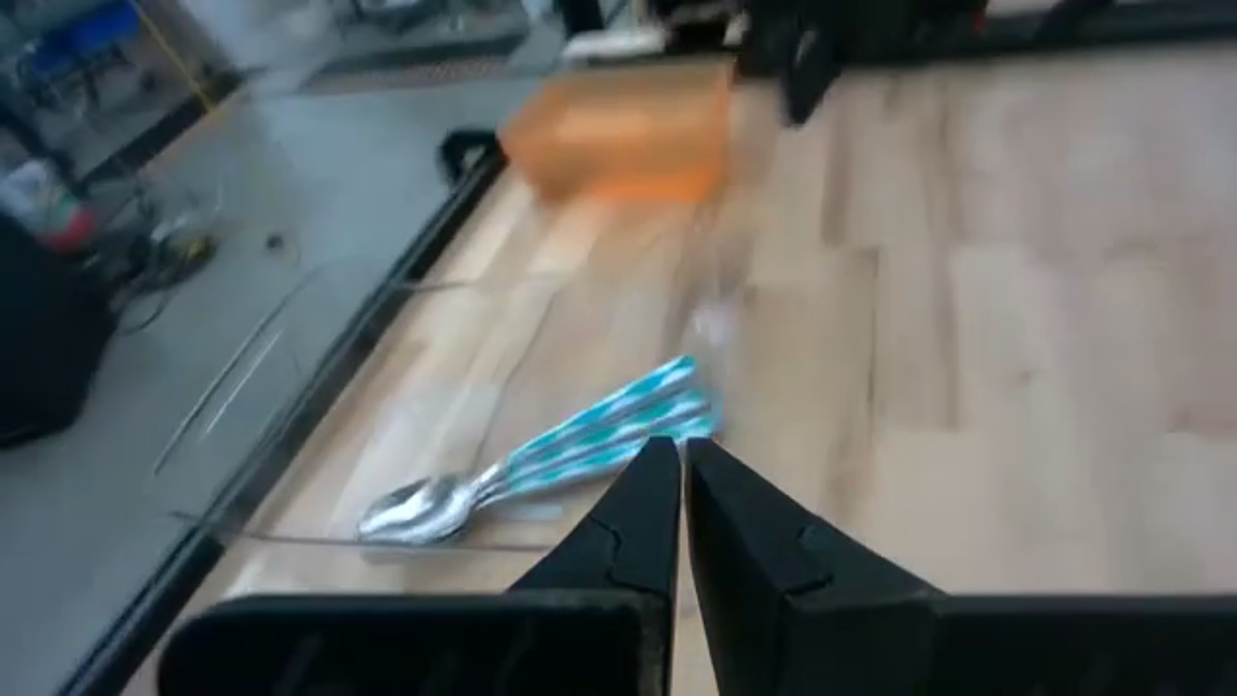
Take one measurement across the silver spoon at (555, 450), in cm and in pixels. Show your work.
Physical span ≈ 20.1 cm
Edges: (358, 528), (702, 393)
Span in the image = √((702 − 358)² + (528 − 393)²) = 370 px
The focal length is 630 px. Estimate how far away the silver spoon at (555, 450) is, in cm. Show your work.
Distance from the camera = focal length × physical span ÷ span in the image = 630 × 20.1 ÷ 370 = 34.2 cm
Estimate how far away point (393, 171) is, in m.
2.756
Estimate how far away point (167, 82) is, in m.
3.911
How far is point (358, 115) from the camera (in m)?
3.298
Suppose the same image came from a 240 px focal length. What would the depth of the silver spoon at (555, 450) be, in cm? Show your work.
Distance from the camera = focal length × physical span ÷ span in the image = 240 × 20.1 ÷ 370 = 13.0 cm
